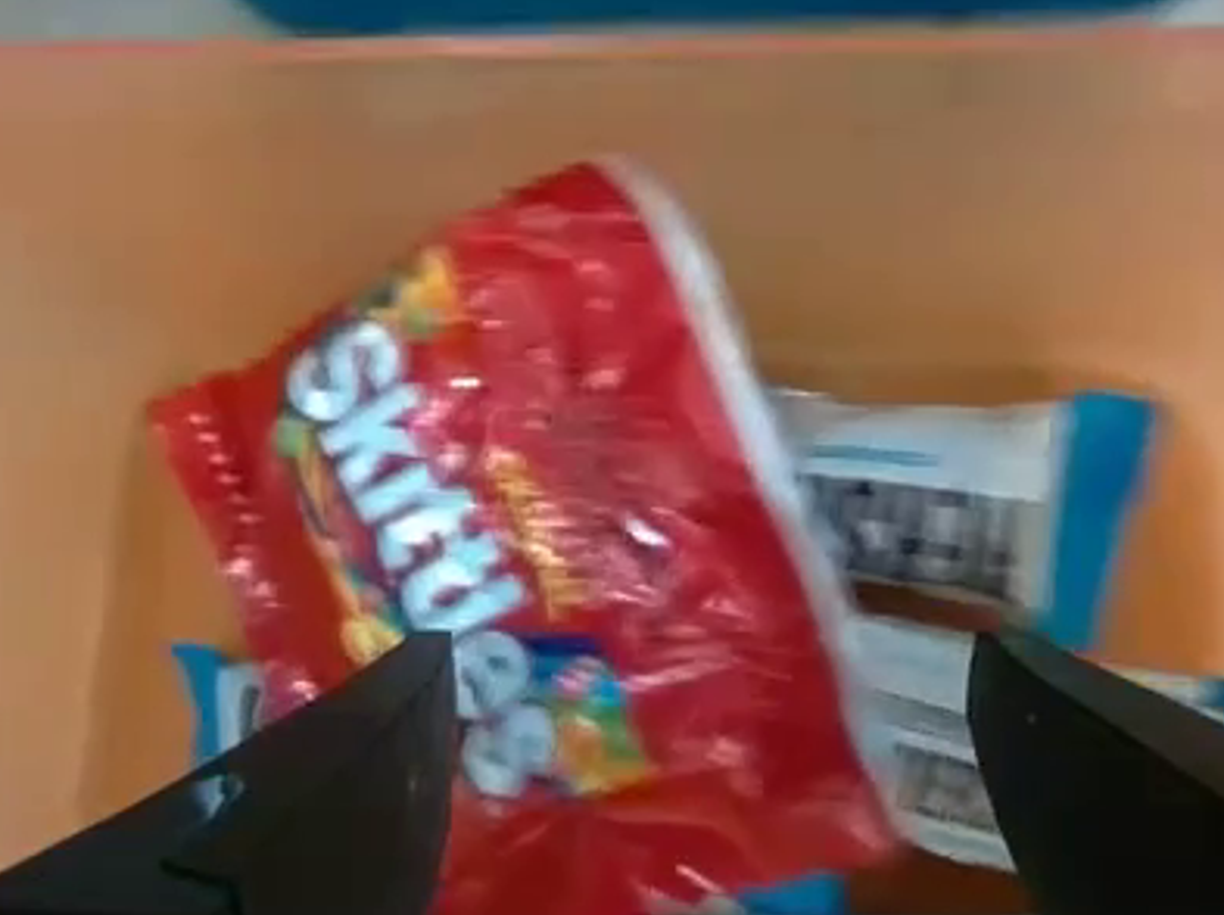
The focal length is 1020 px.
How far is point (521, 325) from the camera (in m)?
0.12
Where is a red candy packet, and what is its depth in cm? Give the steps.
Position in the image: (633, 549)
Edge pixels: (401, 265), (662, 909)
Size in pixels = sqrt((662 - 401)^2 + (909 - 265)^2) = 695 px
Physical size ≈ 8.2 cm
Depth = focal length * physical size / size in pixels = 1020 * 8.2 / 695 = 12.0 cm
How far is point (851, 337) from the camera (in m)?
0.14
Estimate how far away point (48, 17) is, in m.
0.18
